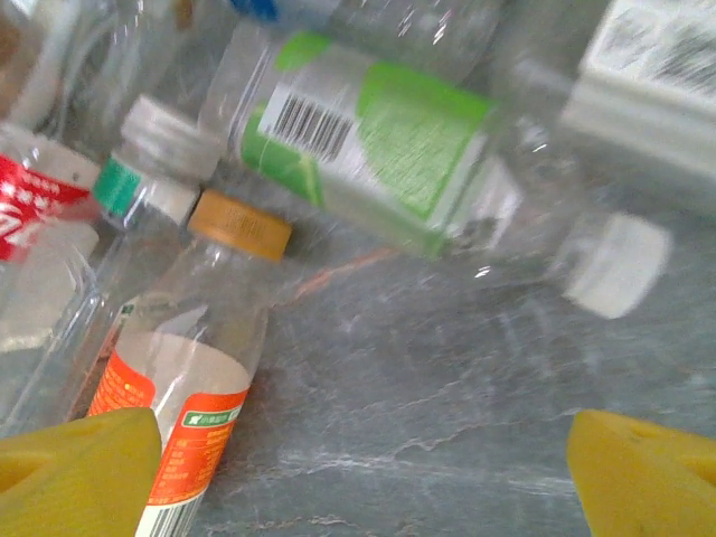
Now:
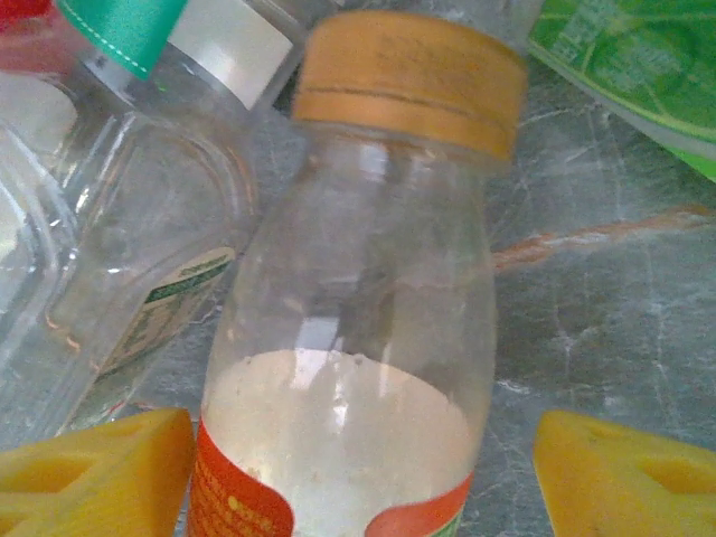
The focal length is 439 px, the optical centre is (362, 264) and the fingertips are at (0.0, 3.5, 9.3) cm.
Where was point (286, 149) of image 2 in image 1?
[187, 242]
